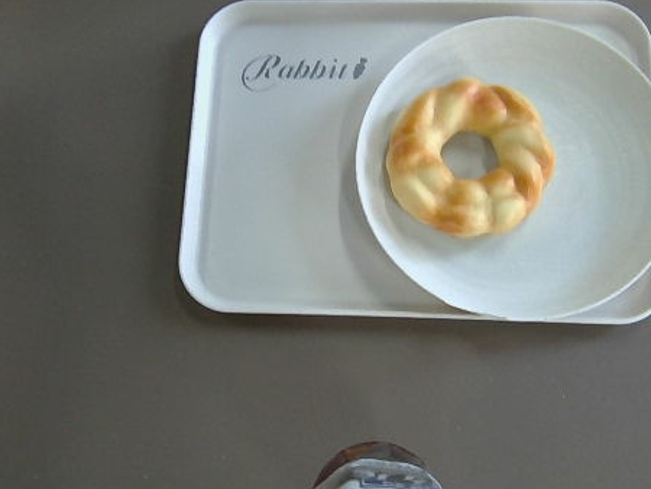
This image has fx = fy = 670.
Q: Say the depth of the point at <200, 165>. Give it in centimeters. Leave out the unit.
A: 45.6
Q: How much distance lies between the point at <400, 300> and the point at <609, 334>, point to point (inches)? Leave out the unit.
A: 5.2
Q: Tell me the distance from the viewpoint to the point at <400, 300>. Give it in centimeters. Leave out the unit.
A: 42.5
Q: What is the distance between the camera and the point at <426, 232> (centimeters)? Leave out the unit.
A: 43.1
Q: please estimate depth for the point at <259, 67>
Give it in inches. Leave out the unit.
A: 18.8
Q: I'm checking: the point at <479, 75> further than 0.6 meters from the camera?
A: no
